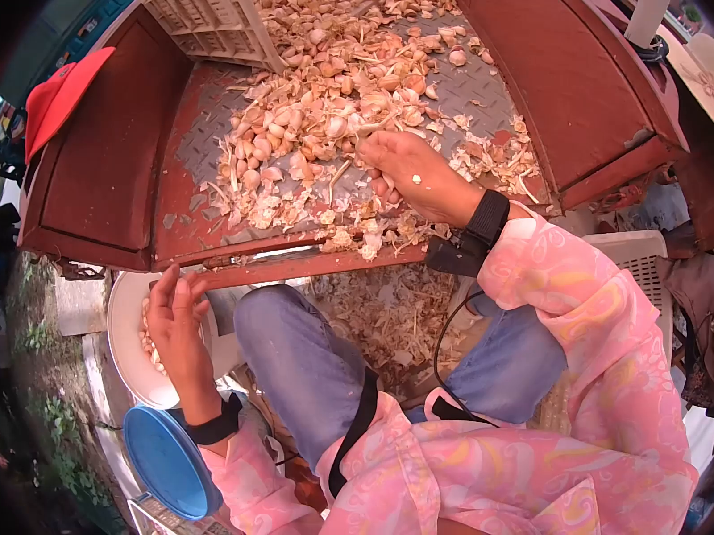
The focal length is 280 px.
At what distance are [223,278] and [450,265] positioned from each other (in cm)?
27.3

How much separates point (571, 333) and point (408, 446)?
0.208 metres

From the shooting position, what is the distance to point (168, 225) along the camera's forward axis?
1.171ft

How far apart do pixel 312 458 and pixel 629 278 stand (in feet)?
1.572

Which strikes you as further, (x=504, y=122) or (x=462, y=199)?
(x=504, y=122)

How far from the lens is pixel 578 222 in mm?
670

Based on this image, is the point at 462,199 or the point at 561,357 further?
the point at 561,357

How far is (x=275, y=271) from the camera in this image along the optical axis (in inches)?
13.18

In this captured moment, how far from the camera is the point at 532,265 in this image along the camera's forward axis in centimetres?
20.4

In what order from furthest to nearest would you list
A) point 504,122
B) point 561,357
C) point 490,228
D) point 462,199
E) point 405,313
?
1. point 405,313
2. point 504,122
3. point 561,357
4. point 462,199
5. point 490,228

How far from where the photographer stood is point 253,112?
34.2cm

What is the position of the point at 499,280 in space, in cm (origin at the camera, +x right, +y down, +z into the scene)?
(13.3, 1.1, 23.4)

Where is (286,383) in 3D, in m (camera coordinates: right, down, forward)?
(-0.093, 0.151, 0.331)

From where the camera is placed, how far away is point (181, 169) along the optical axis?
372 mm

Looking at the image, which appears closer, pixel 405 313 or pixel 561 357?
pixel 561 357

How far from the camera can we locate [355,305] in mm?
702

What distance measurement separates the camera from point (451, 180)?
0.212m

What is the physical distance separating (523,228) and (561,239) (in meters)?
0.041

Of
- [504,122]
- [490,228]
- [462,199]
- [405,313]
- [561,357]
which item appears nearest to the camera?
[490,228]

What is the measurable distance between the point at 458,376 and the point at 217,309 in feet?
1.706

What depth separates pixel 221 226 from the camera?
1.128 ft

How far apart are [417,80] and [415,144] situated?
21.6 cm

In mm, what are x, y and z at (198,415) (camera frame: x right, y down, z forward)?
(-154, 140, 204)
